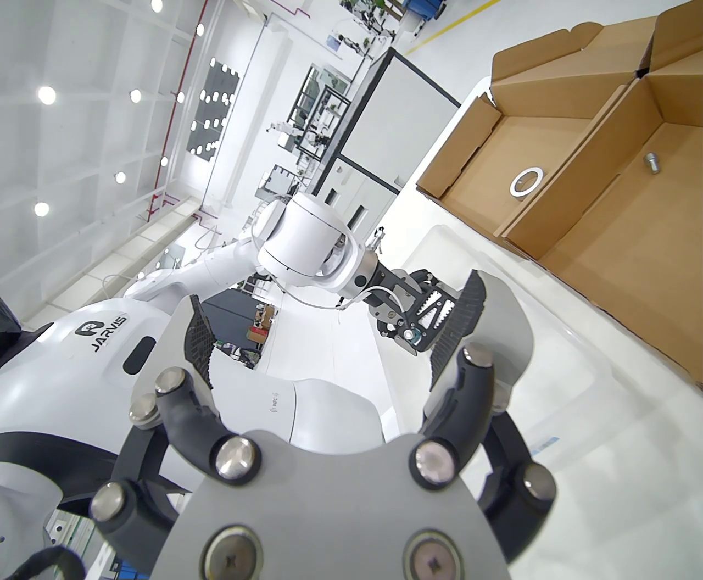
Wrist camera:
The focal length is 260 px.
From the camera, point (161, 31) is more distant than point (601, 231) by 3.95 meters.
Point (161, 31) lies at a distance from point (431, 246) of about 6.53 meters.
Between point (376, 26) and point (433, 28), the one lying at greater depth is point (376, 26).
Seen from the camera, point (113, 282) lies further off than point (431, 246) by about 4.92 meters.
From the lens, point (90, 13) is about 3.08 meters away.
